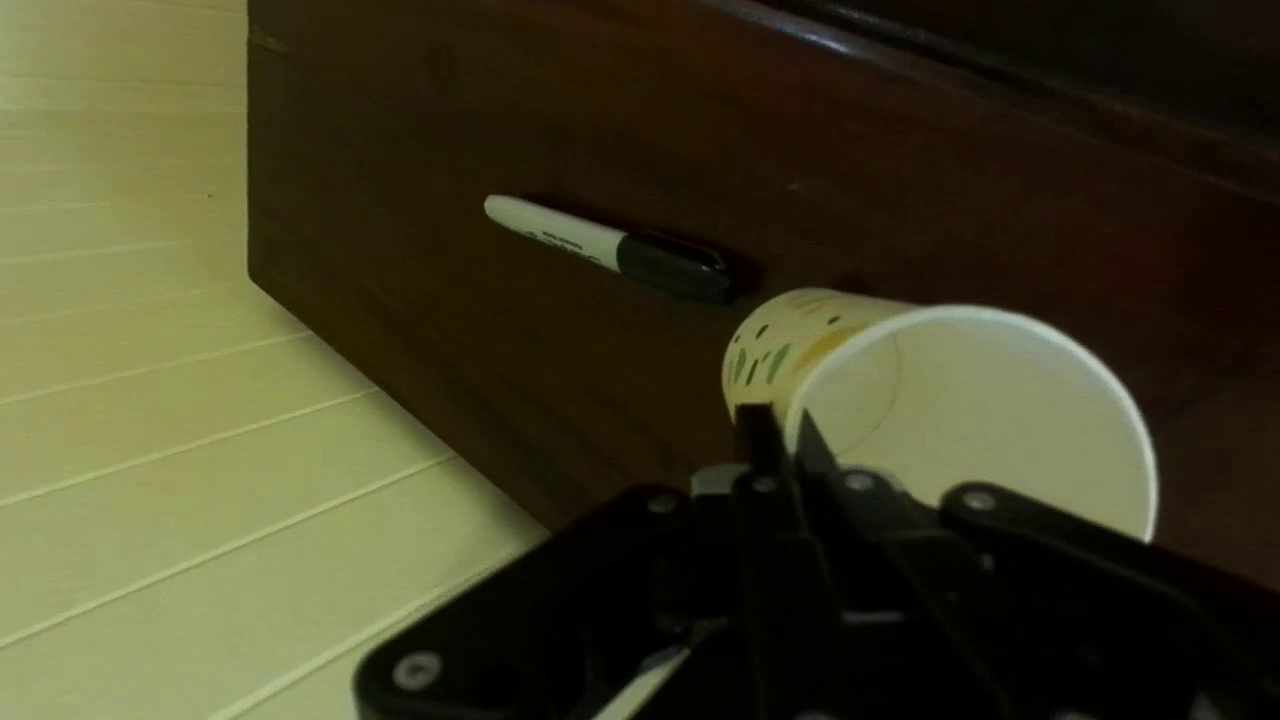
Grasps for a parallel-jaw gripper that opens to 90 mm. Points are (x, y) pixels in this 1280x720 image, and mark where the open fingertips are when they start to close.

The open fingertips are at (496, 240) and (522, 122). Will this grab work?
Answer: No

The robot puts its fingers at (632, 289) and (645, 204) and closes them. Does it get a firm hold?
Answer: Yes

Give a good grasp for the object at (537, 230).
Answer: [[600, 277], [610, 195]]

